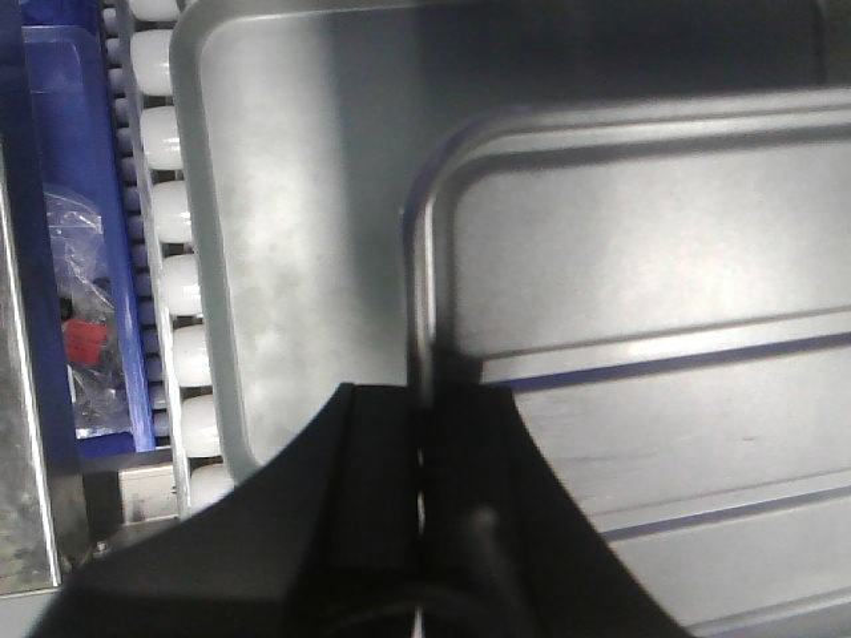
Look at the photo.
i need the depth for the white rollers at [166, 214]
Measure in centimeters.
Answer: It's 30.0 centimeters away.
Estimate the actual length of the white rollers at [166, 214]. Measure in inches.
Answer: Roughly 1.2 inches at its longest.
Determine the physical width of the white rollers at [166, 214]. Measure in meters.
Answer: Around 0.015 meters, I'd say.
